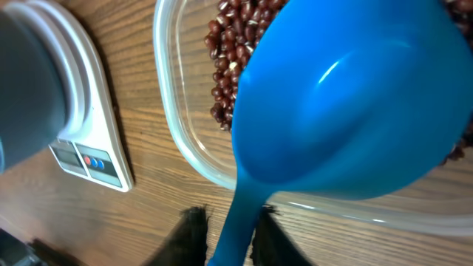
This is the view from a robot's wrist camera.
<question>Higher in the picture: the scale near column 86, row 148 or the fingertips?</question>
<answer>The scale near column 86, row 148</answer>
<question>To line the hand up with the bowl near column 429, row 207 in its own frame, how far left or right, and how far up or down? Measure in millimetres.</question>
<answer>Right: 127 mm, down: 38 mm</answer>
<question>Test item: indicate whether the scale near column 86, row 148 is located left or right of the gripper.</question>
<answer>Left</answer>
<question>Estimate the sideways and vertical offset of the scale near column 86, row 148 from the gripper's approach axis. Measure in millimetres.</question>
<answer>Left: 185 mm, down: 70 mm</answer>
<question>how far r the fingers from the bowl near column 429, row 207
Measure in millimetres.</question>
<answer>142 mm</answer>
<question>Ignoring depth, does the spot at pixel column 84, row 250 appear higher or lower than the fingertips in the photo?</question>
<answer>Lower</answer>
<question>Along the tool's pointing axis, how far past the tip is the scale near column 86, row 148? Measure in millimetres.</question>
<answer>187 mm</answer>
